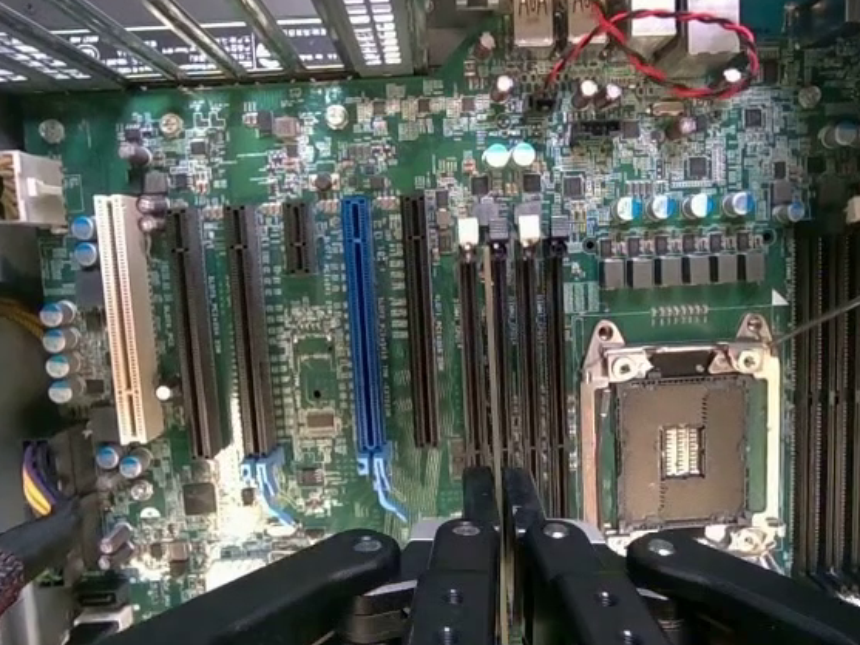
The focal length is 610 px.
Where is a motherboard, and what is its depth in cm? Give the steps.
Pixel: (332, 295)
Opposite edges: (55, 333), (801, 279)
Apparent size = √((801 − 55)² + (333 − 279)²) = 748 px
Real size ≈ 27.2 cm
Depth = focal length × real size ÷ apparent size = 610 × 27.2 ÷ 748 = 22.2 cm
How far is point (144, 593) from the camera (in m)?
0.23
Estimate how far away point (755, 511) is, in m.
0.23
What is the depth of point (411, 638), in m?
0.08
